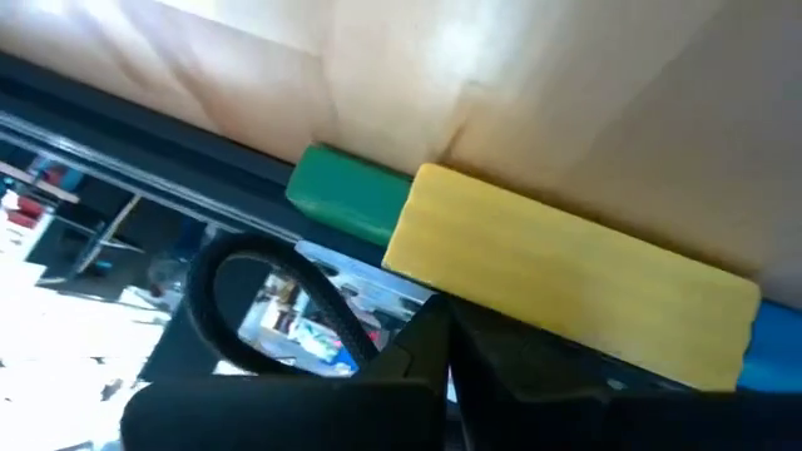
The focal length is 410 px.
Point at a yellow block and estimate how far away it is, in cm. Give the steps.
Pixel: (653, 307)
Endpoints: (401, 214), (746, 343)
Span in pixels = sqrt((746 - 401)^2 + (343 - 214)^2) = 368 px
Real span ≈ 7.3 cm
Depth = focal length * real span / span in pixels = 410 * 7.3 / 368 = 8.1 cm
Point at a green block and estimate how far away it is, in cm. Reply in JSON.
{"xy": [348, 193], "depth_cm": 10.7}
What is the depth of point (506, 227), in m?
0.085
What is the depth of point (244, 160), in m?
0.134
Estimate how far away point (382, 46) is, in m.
0.062
